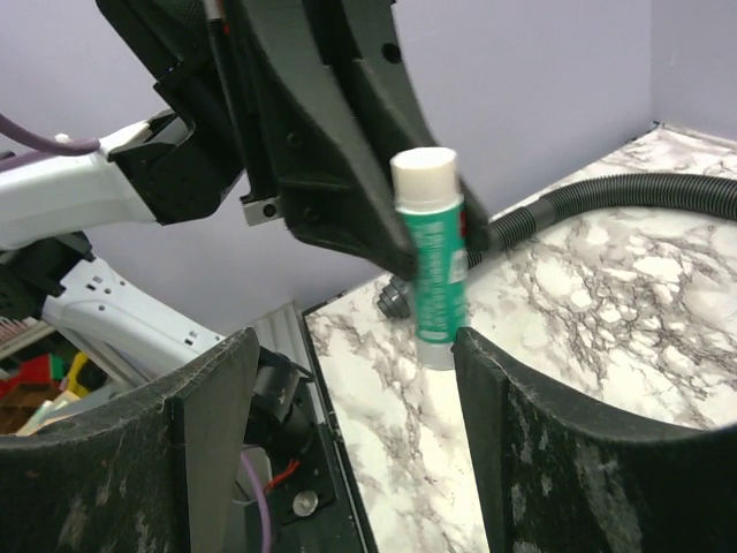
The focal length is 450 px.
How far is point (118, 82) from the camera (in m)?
0.55
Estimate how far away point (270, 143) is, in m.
0.17
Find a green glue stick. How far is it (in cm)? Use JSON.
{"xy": [423, 172], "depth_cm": 12.2}
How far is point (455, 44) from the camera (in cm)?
66.6
